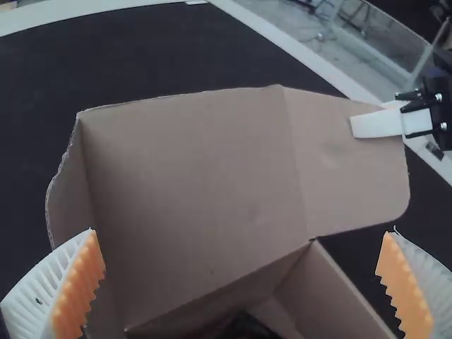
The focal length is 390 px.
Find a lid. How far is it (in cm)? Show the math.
Position in the image: (212, 198)
Edges: (185, 94), (258, 269)
Span in the image = √((258 − 185)² + (269 − 94)²) = 190 px
Actual span ≈ 12.9 cm
Distance = focal length × actual span / span in the image = 390 × 12.9 / 190 = 26.5 cm
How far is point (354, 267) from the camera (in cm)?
42.9
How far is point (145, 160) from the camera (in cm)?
22.0
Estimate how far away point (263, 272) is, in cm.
28.2
